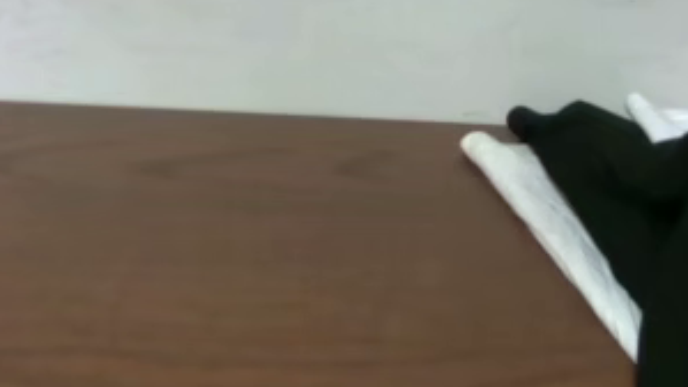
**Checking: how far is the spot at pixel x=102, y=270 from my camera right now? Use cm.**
42.4 cm.

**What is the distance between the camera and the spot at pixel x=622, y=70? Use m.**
0.592 m.

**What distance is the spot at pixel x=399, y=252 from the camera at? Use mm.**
447 mm.

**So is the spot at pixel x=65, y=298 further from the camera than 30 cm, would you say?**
Yes.

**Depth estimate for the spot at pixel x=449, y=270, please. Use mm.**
430 mm.

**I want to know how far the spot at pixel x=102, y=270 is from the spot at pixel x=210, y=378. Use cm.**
11.0 cm.

